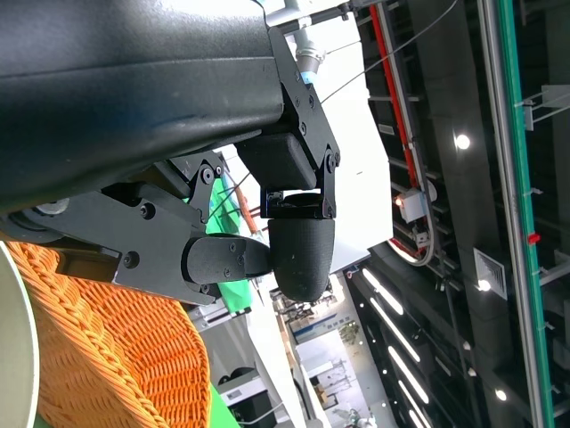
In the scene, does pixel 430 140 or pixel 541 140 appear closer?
pixel 541 140

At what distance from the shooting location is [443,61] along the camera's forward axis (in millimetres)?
3067

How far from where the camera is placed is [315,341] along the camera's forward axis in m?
5.066

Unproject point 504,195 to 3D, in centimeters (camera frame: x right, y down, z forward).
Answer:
(175.0, -15.6, 282.9)

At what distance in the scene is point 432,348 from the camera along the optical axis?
5.232 meters

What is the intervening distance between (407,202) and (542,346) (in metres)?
2.012

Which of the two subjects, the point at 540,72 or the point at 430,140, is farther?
the point at 430,140

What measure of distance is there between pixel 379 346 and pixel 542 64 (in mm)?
4124

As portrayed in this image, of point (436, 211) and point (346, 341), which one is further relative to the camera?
point (346, 341)

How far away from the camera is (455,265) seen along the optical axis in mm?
4543

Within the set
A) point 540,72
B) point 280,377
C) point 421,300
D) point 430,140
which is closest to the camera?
point 280,377

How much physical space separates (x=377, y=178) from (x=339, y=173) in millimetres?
267

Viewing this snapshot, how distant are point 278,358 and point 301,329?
12.263 ft

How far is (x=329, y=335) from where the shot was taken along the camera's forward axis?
5073mm

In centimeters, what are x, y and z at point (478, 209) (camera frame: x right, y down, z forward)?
(193.5, -5.9, 356.8)

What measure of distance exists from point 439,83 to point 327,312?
10.711 feet

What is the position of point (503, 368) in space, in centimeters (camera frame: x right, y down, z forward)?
(269.9, 194.9, 436.5)

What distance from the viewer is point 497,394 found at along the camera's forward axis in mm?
4493

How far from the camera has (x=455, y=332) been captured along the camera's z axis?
185.98 inches

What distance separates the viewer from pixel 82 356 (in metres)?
0.235

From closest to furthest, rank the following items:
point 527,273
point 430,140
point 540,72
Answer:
1. point 540,72
2. point 527,273
3. point 430,140

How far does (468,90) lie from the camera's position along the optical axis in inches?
117.36

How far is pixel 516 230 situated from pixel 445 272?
1739 mm
